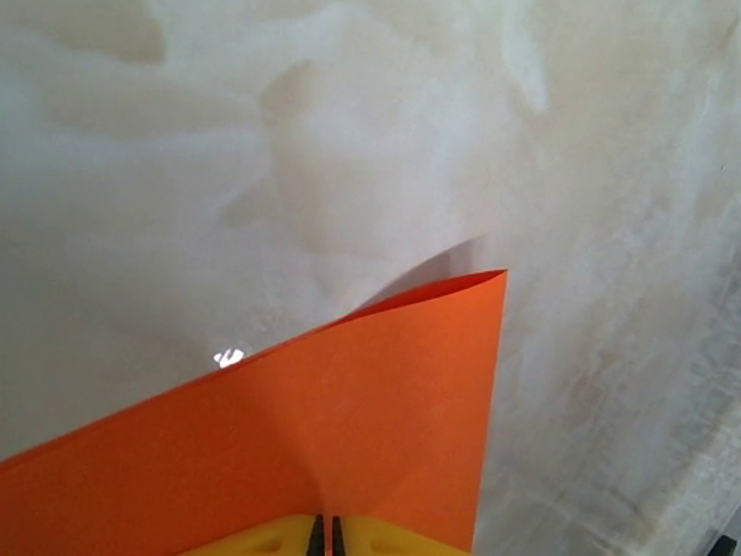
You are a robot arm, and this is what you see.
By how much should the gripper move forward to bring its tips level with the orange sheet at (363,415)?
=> It's 0.6 cm.
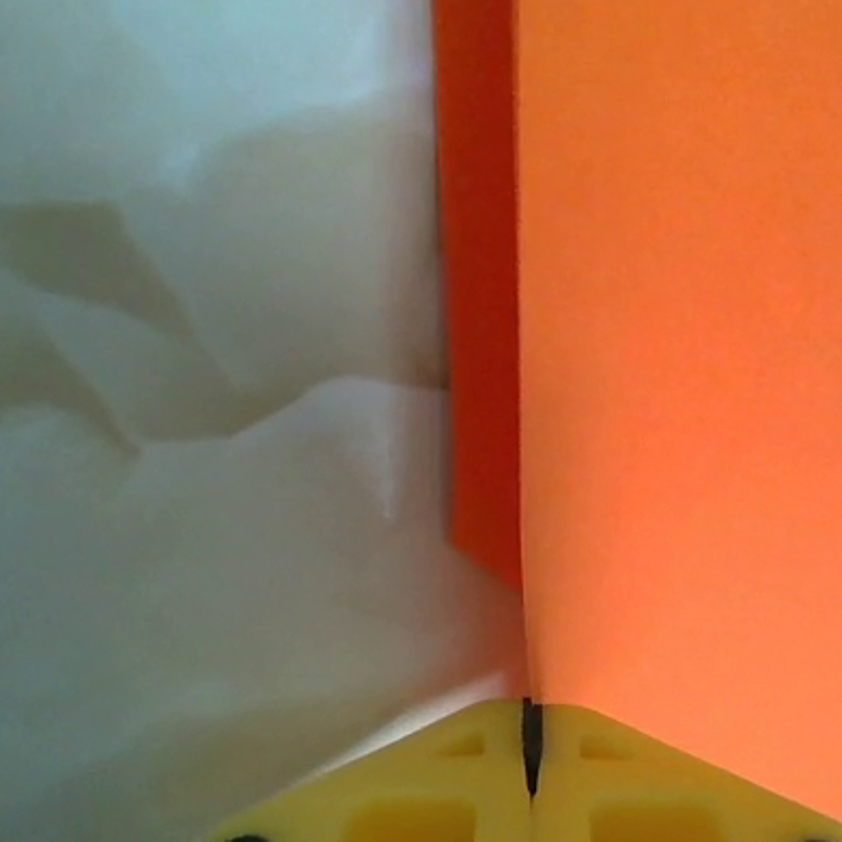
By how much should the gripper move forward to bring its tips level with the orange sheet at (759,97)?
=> It's 4.0 cm.
